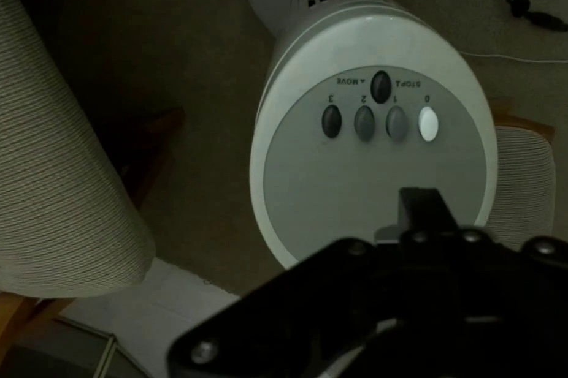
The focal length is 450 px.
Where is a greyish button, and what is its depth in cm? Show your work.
Location: (364, 118)
Edge pixels: (364, 105), (364, 141)
Size in the image = 141 - 105 = 36 px
True size ≈ 2.0 cm
Depth = focal length × true size / size in the image = 450 × 2.0 / 36 = 25.0 cm
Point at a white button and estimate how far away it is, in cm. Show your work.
Location: (429, 121)
Edge pixels: (428, 106), (428, 141)
Size in the image = 141 - 106 = 35 px
True size ≈ 1.9 cm
Depth = focal length × true size / size in the image = 450 × 1.9 / 35 = 24.4 cm
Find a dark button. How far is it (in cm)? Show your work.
Location: (379, 83)
Edge pixels: (381, 71), (381, 103)
Size in the image = 103 - 71 = 32 px
True size ≈ 1.7 cm
Depth = focal length × true size / size in the image = 450 × 1.7 / 32 = 23.9 cm
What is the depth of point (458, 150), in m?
0.258
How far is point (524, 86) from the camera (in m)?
1.033
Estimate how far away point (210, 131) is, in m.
1.037
